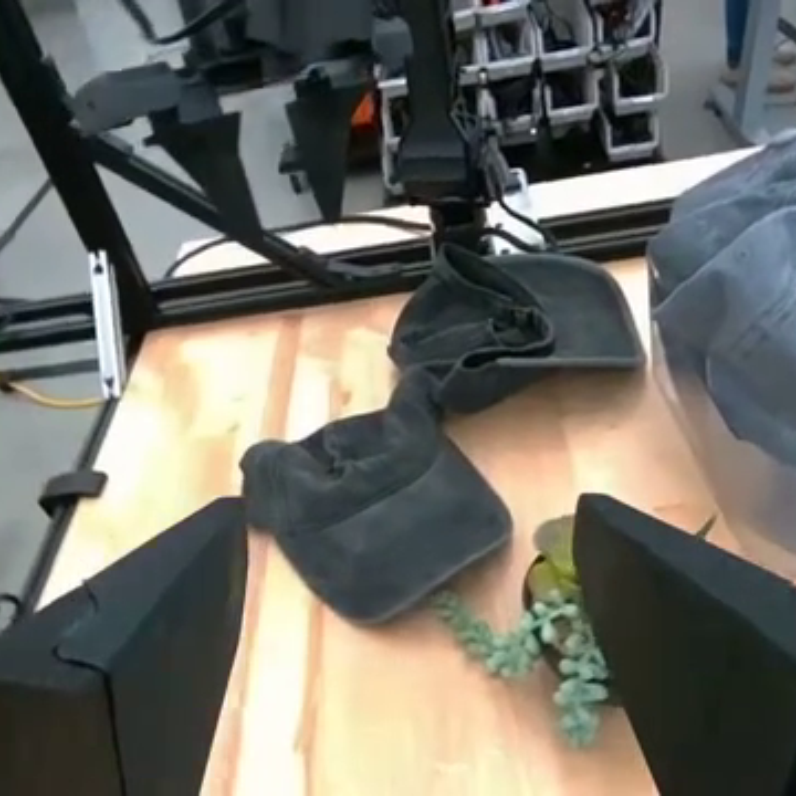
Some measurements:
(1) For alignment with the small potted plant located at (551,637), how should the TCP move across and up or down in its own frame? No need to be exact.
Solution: Move the gripper 10 cm right and 20 cm down.
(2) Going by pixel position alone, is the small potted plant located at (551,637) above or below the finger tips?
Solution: In the picture, the small potted plant located at (551,637) is below the finger tips.
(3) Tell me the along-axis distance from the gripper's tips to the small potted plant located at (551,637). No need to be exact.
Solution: 22 cm forward.
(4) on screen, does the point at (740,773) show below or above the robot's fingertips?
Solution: In the image, the point at (740,773) is below the robot's fingertips.
